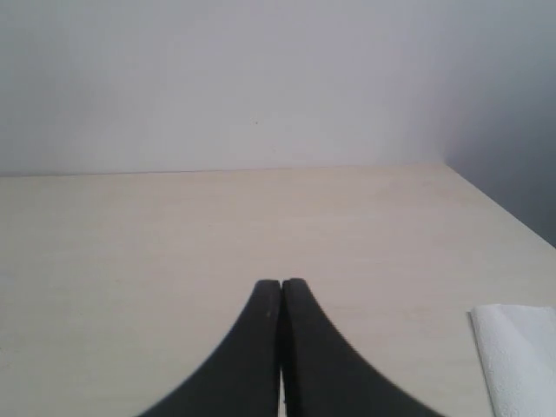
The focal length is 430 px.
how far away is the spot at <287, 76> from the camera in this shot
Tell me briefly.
The range from the camera to the spot at <287, 76> is 62.7 cm.
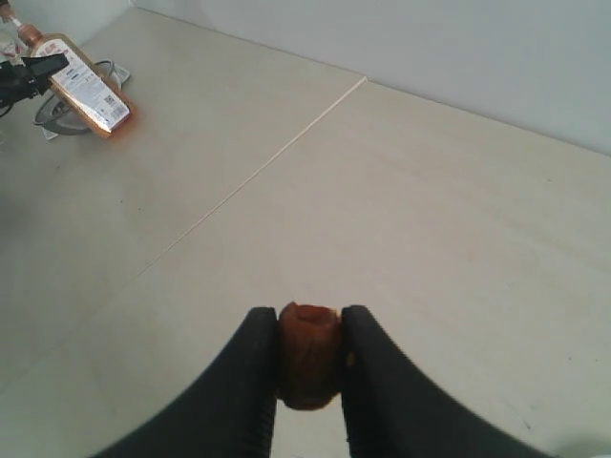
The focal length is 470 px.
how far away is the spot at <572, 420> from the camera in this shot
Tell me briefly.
The range from the camera to the spot at <572, 420> is 30.1 cm.
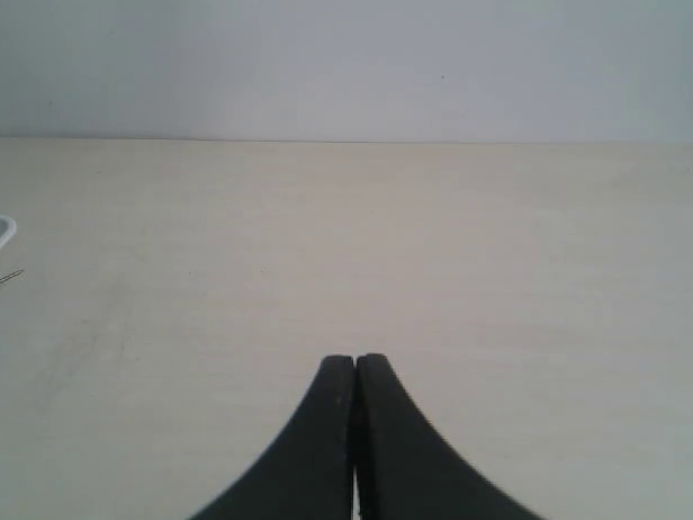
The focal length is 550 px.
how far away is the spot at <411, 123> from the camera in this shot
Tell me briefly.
The range from the camera to the spot at <411, 123> is 65.7 cm.
